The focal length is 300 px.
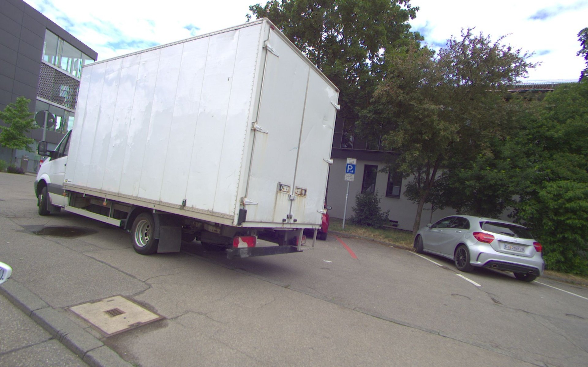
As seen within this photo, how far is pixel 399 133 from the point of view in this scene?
1060 centimetres

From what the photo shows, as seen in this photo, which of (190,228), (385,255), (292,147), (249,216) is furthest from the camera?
(385,255)

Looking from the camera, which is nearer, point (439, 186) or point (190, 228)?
point (190, 228)

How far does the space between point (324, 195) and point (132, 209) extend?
134 inches

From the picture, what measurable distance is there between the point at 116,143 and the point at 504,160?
11.7m

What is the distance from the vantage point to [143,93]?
16.7ft

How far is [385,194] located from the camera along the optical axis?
59.4ft

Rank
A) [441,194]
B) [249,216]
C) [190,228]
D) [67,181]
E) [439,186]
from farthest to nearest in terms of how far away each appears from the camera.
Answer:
[441,194], [439,186], [67,181], [190,228], [249,216]

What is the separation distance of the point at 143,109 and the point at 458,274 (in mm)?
7449

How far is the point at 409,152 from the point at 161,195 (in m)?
8.80

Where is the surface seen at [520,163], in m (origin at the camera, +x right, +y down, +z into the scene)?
(7.56, -0.91, 10.13)

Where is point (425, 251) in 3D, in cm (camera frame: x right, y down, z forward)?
(427, 189, 991)

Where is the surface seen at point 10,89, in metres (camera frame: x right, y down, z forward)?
(-22.83, -7.92, 24.19)

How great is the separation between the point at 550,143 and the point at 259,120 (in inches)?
452

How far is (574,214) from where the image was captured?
960 centimetres

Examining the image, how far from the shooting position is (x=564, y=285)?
8.11 meters

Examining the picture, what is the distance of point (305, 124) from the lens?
15.7ft

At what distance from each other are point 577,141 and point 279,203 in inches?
449

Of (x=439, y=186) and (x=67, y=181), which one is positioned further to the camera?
(x=439, y=186)

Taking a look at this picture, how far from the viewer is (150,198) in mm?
4691

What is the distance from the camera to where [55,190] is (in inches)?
272

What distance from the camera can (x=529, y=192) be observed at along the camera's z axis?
10.7 metres

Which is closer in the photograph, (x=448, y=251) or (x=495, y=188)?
(x=448, y=251)
